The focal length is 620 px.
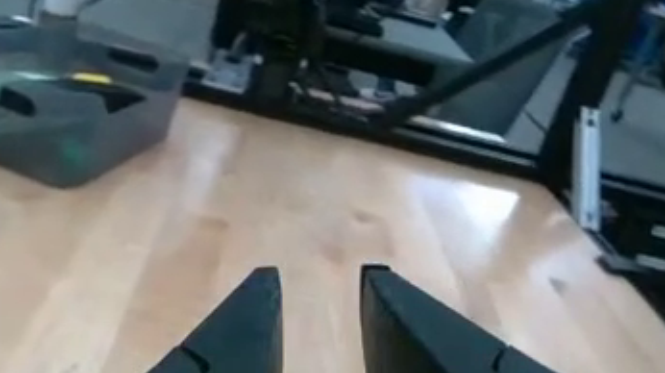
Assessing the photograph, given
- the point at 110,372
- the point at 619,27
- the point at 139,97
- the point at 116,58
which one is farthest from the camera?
the point at 619,27

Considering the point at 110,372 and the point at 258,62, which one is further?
the point at 258,62

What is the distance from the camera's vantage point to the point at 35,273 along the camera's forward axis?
0.359 metres

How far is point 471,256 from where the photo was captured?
557 mm

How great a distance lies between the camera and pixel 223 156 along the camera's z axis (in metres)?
0.601

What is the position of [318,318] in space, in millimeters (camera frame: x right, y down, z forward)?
(-10, 86, 409)

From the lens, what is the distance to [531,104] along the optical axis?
4.682 ft

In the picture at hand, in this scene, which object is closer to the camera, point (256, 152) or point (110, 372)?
point (110, 372)

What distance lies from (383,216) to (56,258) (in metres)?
0.298

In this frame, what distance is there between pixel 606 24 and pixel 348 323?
0.507 metres

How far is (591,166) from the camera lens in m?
0.742

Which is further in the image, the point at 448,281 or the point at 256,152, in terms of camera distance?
the point at 256,152

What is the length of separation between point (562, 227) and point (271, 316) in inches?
25.51

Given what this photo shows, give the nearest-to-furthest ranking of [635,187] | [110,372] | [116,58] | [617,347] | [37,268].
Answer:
[110,372]
[37,268]
[617,347]
[116,58]
[635,187]

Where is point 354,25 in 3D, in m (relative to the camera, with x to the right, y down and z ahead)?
(0.034, -0.267, 1.045)

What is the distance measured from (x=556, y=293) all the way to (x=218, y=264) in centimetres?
28.9

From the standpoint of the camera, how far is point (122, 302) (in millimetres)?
360

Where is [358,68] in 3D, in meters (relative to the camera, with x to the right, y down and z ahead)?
(0.041, -0.199, 1.058)

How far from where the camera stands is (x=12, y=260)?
364 mm

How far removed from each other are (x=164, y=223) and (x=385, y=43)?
68.0cm

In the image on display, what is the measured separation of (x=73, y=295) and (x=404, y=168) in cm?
43.8

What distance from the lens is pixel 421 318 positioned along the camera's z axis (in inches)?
3.36

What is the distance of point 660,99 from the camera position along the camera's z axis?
536.3 cm
